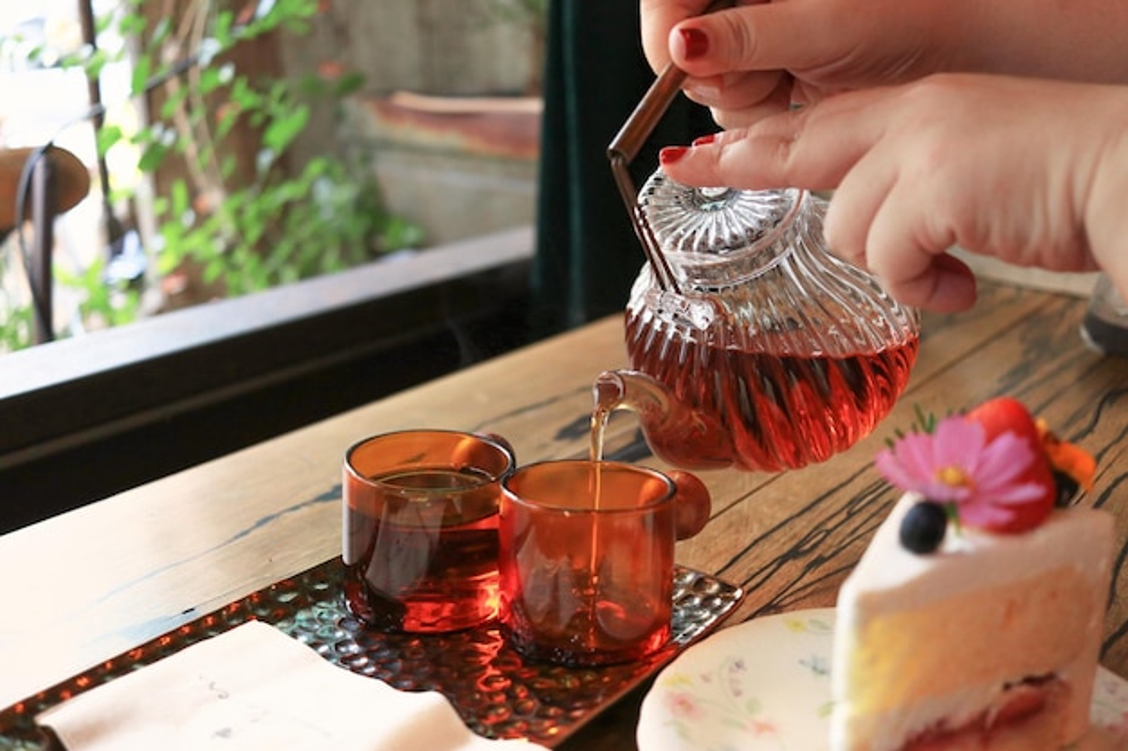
**Question:** What depth does the camera see the pink flower at?
**Answer:** It's about 640 mm away.

**Question:** Determine whether the teapot lid is positioned farther from the camera than the amber glass cup at (591, 559).
**Answer:** Yes

**Question:** Depth difference? the surface at (649, 613) vs. the surface at (883, 604).
**Answer:** 104 mm behind.

